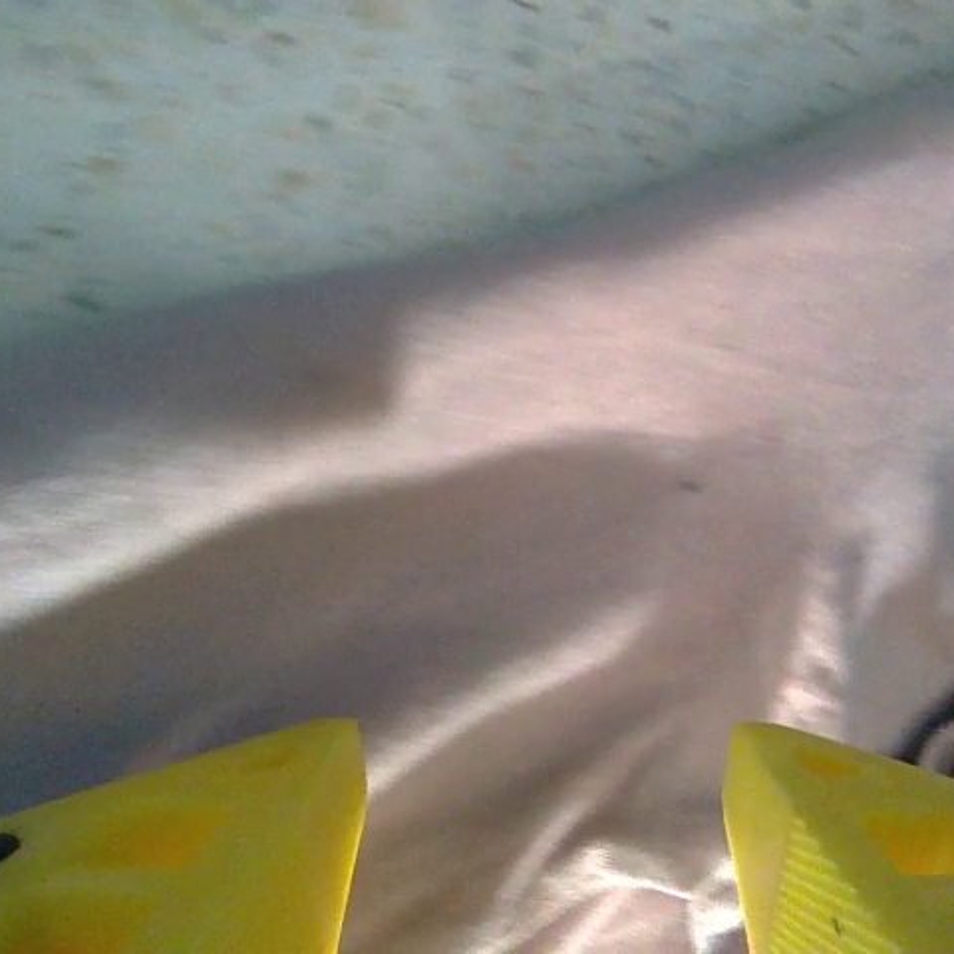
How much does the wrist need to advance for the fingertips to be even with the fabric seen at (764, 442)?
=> Roughly 53mm
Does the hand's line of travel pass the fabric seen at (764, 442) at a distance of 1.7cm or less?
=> No
